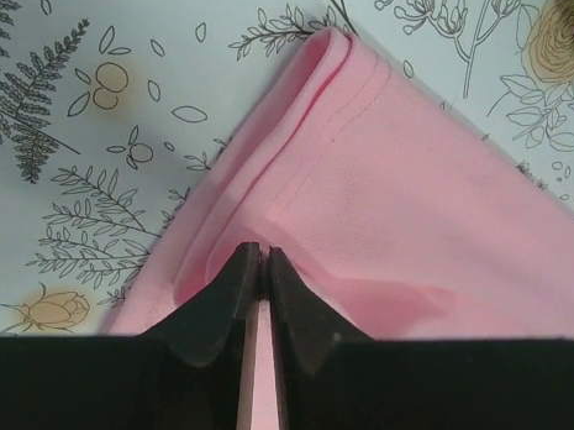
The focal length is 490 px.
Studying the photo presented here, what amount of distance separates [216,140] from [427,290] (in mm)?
117

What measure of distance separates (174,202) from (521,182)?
5.63 inches

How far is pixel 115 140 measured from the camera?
0.14 m

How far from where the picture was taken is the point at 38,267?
15.2cm

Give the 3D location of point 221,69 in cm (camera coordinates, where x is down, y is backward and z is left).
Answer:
(-4.3, -14.0, 1.9)

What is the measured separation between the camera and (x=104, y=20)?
0.400 ft

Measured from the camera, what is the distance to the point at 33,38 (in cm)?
11.8

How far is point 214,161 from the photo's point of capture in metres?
0.15

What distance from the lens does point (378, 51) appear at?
15.5 centimetres

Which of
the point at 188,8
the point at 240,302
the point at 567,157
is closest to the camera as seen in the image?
the point at 240,302

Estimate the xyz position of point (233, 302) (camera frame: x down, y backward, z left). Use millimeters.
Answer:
(18, -98, 11)

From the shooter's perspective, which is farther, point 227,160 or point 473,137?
point 473,137

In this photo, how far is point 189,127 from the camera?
146 mm

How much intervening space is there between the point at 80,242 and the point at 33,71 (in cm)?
5.6

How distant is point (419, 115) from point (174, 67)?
0.08 m

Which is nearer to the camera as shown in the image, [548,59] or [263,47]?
[263,47]

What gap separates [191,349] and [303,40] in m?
0.10

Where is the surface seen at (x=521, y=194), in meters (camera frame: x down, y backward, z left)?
(-0.009, -0.209, -0.100)

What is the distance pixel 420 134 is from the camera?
0.17m

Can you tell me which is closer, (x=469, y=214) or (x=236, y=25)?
(x=236, y=25)

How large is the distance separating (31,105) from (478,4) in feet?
0.46

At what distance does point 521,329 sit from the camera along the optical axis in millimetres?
253

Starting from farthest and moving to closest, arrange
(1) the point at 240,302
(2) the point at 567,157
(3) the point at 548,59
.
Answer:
(2) the point at 567,157 → (3) the point at 548,59 → (1) the point at 240,302
